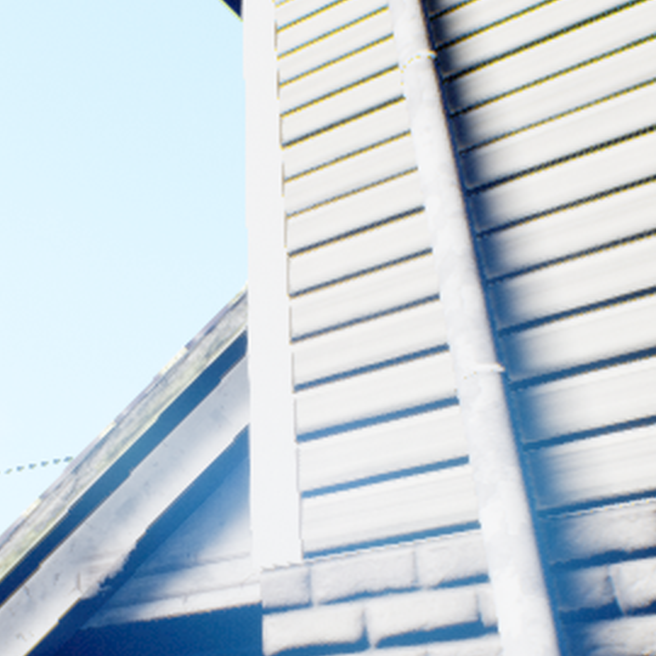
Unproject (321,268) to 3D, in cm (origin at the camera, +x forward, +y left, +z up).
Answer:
(241, 3, 16)

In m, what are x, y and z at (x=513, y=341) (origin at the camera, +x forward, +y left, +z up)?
(2.02, -0.44, -0.05)

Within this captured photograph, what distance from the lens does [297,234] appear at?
2.53 meters

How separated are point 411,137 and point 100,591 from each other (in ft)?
5.32

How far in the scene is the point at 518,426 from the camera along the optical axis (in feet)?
6.16

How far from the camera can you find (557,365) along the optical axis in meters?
1.94

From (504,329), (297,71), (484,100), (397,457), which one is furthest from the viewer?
(297,71)

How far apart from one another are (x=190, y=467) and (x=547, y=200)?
1.21 metres

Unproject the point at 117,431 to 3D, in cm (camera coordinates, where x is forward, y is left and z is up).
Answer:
(232, 65, -32)

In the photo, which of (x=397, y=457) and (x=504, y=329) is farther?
(x=504, y=329)

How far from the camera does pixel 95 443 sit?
232 cm

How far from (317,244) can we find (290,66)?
92cm

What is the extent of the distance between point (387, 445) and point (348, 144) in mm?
1137

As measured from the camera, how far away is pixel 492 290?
214 centimetres

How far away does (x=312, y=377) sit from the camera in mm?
2170

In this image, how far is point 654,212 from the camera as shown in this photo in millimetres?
2114

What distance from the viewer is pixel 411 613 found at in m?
1.68

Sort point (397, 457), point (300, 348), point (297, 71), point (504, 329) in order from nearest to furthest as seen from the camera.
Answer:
point (397, 457) < point (504, 329) < point (300, 348) < point (297, 71)

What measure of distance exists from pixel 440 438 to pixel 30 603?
1305 mm

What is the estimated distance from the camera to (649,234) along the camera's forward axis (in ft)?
6.82

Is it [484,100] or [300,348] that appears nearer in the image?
[300,348]

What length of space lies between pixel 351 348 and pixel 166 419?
604 mm

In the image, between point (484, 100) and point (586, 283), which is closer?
point (586, 283)
